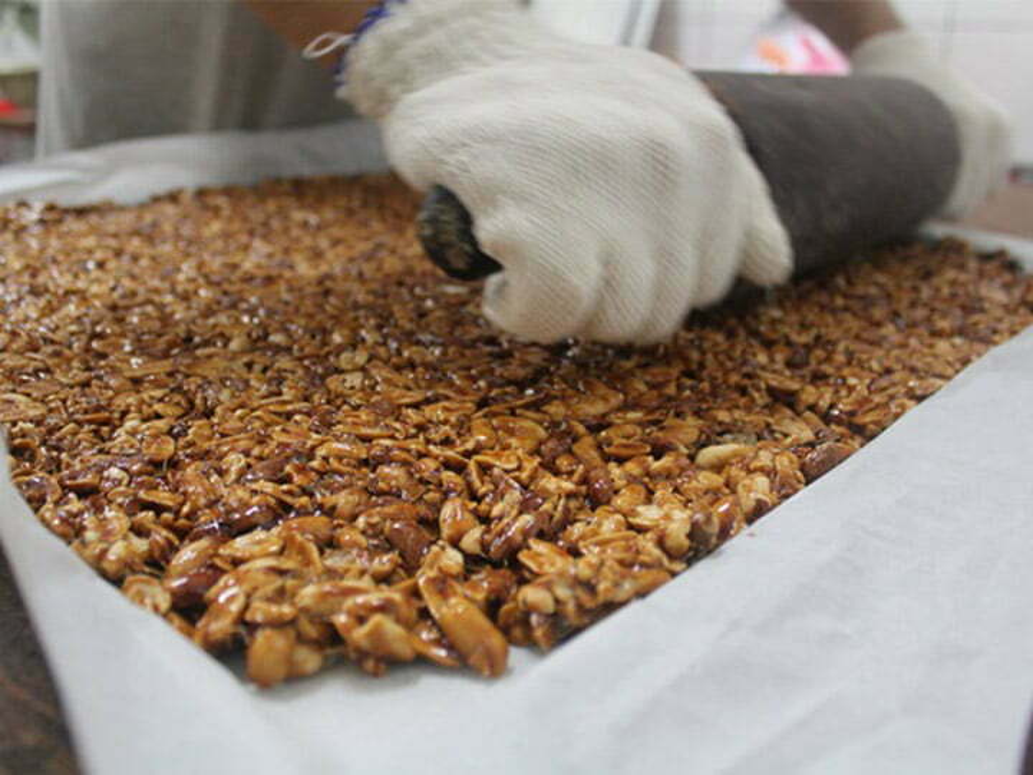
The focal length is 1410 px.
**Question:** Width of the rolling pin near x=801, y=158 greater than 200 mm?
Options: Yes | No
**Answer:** No

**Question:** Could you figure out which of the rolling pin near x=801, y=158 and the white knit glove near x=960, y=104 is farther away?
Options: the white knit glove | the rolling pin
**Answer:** the white knit glove

